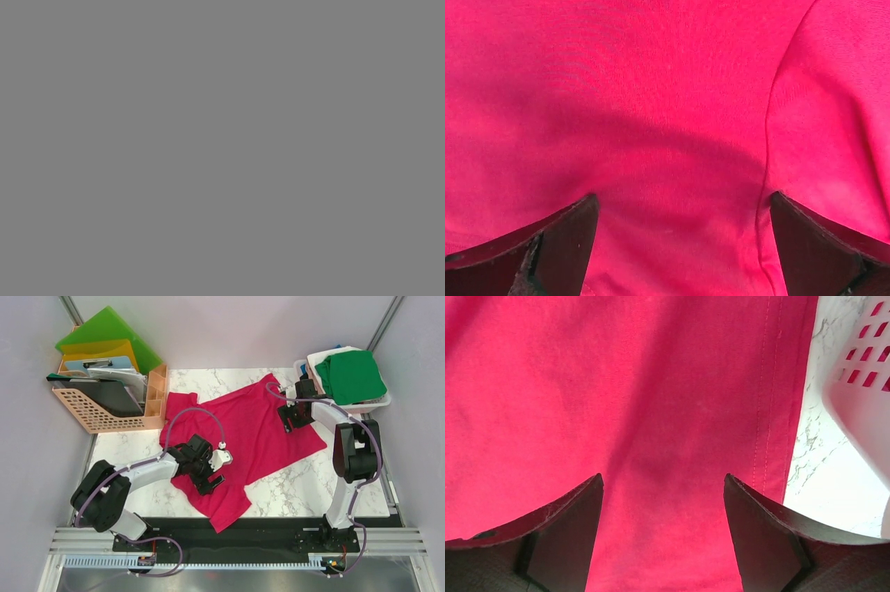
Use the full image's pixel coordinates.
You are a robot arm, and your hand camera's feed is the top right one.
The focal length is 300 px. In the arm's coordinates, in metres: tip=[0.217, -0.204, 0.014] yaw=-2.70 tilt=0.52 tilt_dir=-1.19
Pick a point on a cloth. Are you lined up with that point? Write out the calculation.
Cloth: pixel (682, 133)
Spot straight below the gripper: (683, 201)
Gap right in the image ≈ 0.001 m
Gap up in the image ≈ 0.036 m
Image right, in the arm's axes = (cos(yaw), sin(yaw)) = (cos(-2.70), sin(-2.70)) = (-0.904, -0.427)
Image up, in the arm's axes = (-sin(yaw), cos(yaw)) = (0.427, -0.904)
Move = gap right × image right + gap up × image up = 0.001 × (-0.904, -0.427) + 0.036 × (0.427, -0.904) = (0.014, -0.033) m
New position = tip + move = (0.217, -0.204) + (0.014, -0.033) = (0.231, -0.237) m
Length of the move = √(0.014² + (-0.033)²) = 0.036 m
Lined up (within 0.02 m)? 0.036 ≥ 0.02, so no
